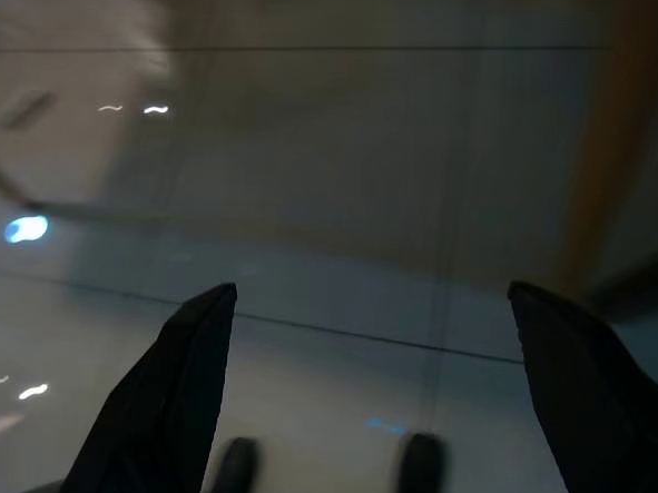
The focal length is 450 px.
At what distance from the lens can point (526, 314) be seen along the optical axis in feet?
0.329

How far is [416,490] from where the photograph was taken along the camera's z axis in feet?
2.008

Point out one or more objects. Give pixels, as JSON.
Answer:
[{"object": "floor tiles", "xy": [339, 206]}]

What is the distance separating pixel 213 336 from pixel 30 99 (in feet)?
4.064

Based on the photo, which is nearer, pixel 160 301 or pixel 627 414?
pixel 627 414

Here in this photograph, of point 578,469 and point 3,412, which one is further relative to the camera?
point 3,412

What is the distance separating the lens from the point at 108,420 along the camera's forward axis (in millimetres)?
64

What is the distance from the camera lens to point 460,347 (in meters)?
0.691

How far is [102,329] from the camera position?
2.797ft

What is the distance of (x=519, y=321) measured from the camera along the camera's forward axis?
0.346 feet

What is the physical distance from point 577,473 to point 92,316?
934mm

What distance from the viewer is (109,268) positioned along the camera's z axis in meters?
0.883

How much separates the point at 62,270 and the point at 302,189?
20.26 inches

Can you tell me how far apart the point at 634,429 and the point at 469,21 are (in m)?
0.943

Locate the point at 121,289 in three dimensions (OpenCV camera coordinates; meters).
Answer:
(-0.401, 0.084, 0.867)

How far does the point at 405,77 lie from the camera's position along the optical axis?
0.861m

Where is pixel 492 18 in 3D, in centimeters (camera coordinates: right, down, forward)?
(31.2, -43.5, 85.3)
